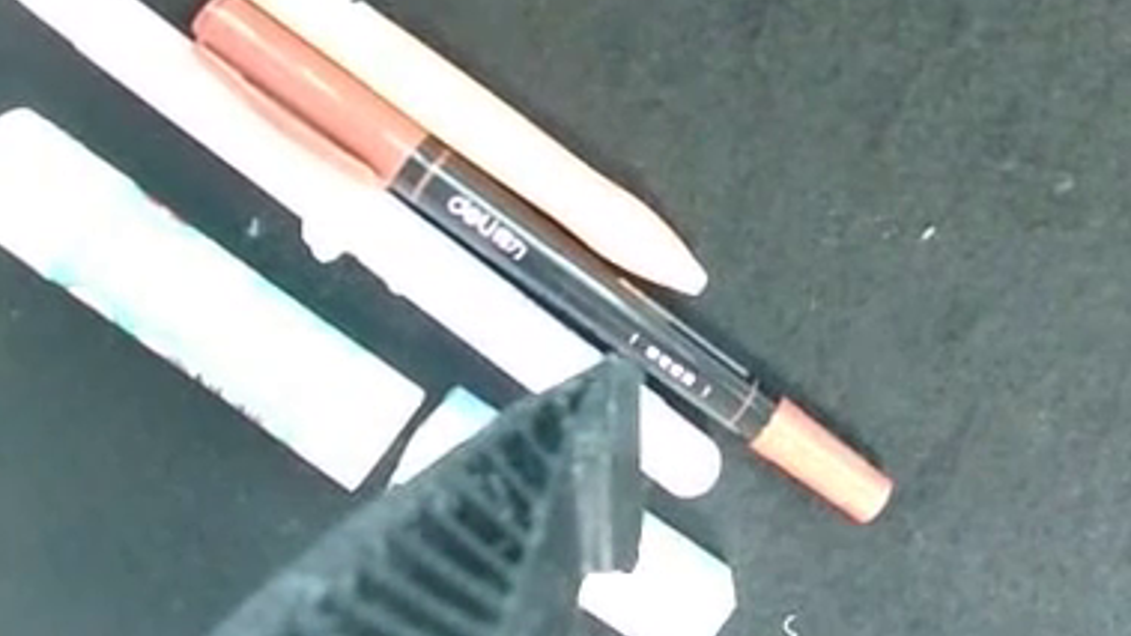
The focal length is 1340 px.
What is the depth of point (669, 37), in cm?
23.9
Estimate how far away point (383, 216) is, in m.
0.233
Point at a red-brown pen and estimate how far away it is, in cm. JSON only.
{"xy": [240, 34], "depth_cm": 22.7}
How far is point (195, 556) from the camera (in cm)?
24.4
